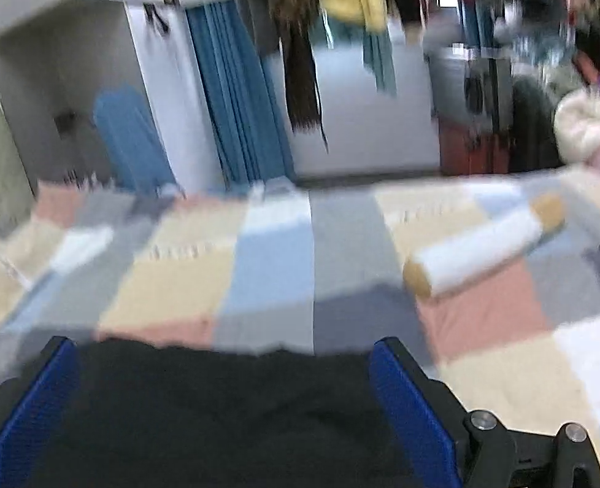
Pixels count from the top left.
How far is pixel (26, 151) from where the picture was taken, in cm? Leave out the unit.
114
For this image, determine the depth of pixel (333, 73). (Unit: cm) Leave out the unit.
210
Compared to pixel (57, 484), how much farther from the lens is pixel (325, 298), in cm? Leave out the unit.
43
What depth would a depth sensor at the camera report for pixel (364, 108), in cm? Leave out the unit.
221
